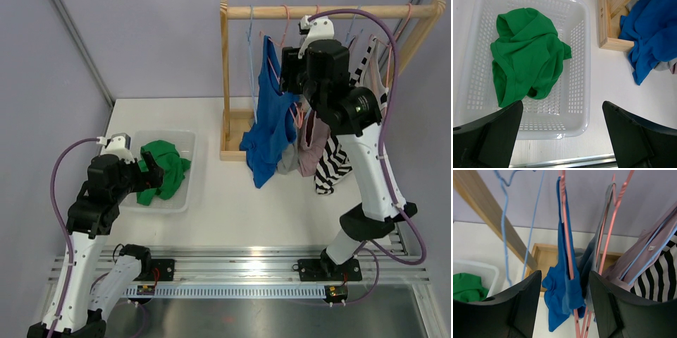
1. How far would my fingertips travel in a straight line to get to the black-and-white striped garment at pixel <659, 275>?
The black-and-white striped garment at pixel <659, 275> sits 379 millimeters from the gripper's fingertips.
